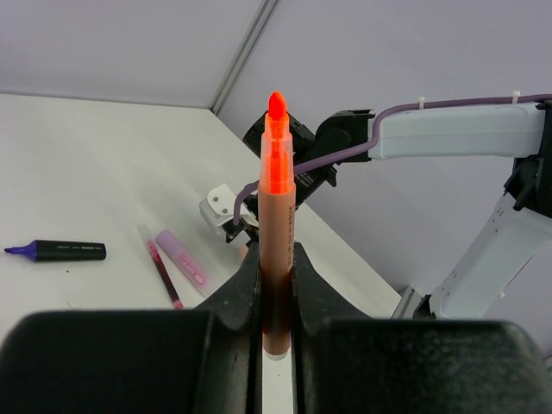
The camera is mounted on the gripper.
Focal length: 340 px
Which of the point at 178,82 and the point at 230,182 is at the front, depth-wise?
point at 230,182
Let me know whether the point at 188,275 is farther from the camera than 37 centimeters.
Yes
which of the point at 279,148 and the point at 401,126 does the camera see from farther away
point at 401,126
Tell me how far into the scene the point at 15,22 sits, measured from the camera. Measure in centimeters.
51.9
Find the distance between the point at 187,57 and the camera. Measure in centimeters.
81.2
